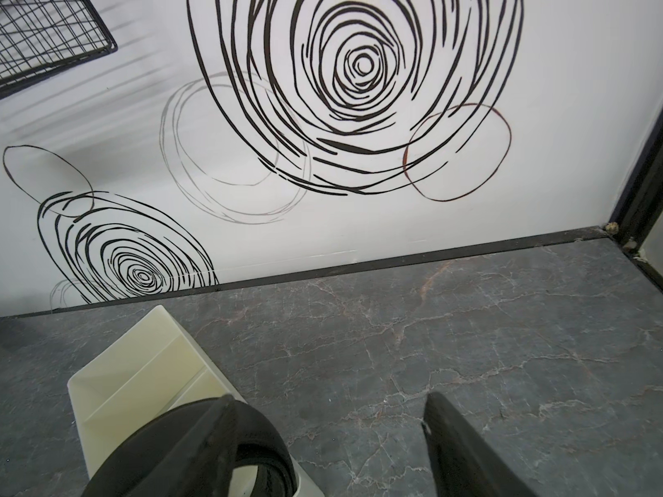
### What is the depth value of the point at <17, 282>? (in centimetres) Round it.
I'd estimate 58 centimetres.

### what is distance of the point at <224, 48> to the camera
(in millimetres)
The camera is 319 millimetres from the point at <224, 48>.

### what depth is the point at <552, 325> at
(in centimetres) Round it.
Somewhere near 30 centimetres.

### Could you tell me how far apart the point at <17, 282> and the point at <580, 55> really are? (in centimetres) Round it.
Best guess: 99 centimetres.

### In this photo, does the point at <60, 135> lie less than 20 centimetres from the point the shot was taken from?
no

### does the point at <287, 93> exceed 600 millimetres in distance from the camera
no

